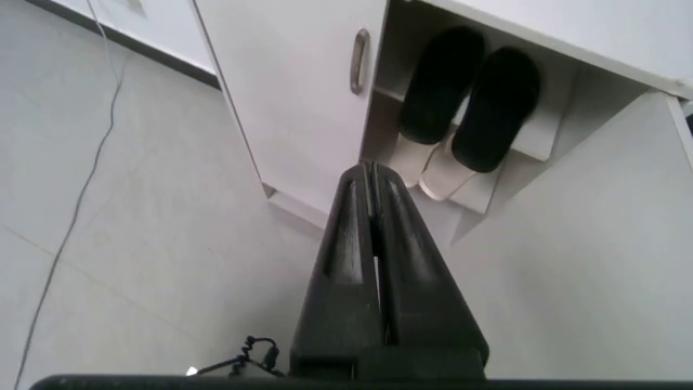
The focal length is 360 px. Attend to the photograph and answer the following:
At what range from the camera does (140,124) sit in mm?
1210

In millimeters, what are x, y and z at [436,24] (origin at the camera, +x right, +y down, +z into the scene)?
(156, -284, 588)

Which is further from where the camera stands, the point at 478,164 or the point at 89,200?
the point at 89,200

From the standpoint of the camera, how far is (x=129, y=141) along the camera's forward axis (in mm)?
1192

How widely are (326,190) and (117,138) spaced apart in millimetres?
806

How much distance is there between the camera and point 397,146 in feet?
2.54

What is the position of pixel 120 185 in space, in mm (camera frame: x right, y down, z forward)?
(-731, -26, 1150)

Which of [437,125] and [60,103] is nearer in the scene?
[437,125]

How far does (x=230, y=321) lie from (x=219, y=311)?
0.147ft

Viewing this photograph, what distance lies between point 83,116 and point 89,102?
0.189ft

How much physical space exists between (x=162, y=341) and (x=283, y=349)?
1.166 feet

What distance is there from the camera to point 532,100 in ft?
1.69

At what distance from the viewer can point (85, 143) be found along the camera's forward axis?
46.97 inches

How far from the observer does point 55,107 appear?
1.25 metres

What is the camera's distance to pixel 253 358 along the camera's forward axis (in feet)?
3.33

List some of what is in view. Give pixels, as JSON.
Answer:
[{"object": "open door", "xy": [586, 260]}]

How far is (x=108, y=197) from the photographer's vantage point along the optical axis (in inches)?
44.95
